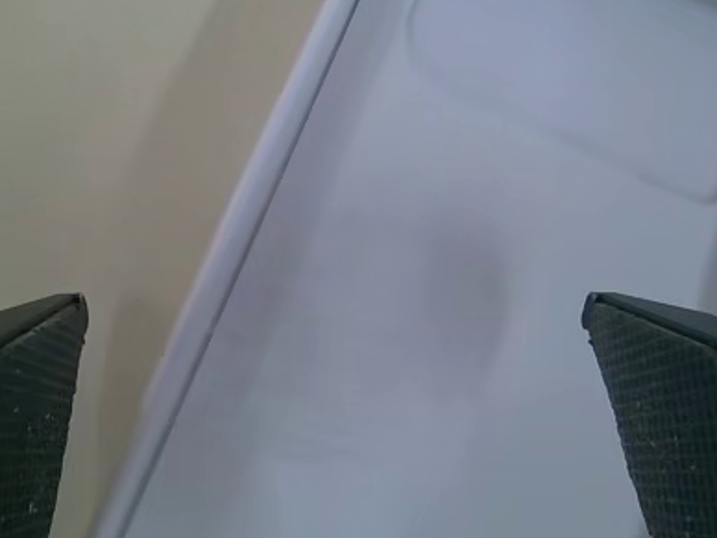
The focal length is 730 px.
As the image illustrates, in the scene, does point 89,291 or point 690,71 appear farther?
point 690,71

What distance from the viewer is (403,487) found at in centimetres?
11.3

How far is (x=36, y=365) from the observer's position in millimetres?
79

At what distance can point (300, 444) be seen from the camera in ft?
0.360

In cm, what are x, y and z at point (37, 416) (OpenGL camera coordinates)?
(-3.6, -1.7, -7.9)

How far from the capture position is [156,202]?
0.112 meters

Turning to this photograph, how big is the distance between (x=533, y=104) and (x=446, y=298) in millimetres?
41

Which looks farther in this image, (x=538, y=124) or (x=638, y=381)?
(x=538, y=124)

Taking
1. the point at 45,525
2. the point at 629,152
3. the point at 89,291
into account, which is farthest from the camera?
the point at 629,152

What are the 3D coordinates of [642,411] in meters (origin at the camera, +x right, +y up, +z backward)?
(0.034, -0.017, -0.094)

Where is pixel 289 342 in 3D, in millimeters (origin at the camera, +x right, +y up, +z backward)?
(-11, -11, -112)

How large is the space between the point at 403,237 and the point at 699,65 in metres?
0.073

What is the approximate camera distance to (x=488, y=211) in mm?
128

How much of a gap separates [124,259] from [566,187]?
0.254 feet

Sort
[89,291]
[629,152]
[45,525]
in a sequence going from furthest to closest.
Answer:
[629,152]
[89,291]
[45,525]

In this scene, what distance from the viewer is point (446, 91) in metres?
0.131

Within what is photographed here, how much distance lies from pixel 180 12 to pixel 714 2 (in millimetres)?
104

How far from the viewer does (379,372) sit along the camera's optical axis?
0.116 m

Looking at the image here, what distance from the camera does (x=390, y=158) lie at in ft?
0.409

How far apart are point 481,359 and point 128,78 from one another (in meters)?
0.074

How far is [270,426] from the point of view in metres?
0.109

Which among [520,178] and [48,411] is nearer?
[48,411]

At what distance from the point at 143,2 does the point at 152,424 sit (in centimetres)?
7.2
